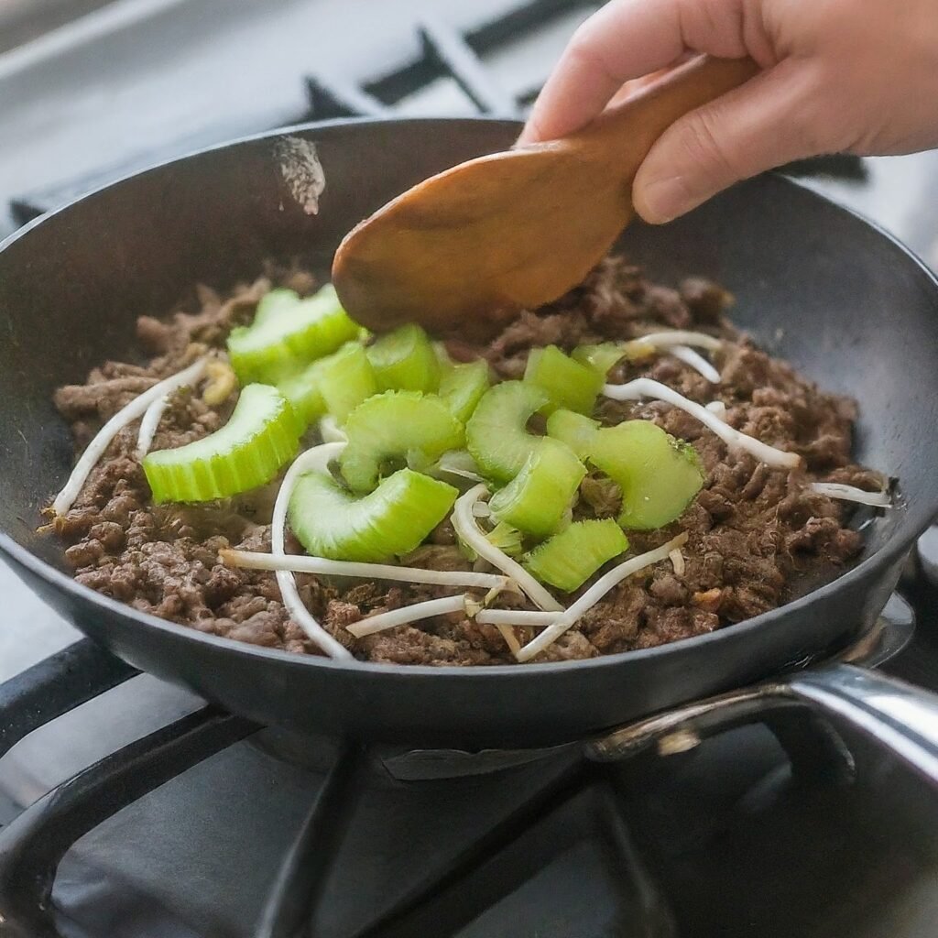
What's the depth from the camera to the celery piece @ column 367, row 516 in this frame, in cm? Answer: Looks like 36.9 cm.
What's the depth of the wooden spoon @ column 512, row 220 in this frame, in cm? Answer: Looks like 41.6 cm.
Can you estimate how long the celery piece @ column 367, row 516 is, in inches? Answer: I make the celery piece @ column 367, row 516 about 1.5 in.
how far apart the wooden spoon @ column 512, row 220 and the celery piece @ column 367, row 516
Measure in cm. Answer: ~9.9 cm
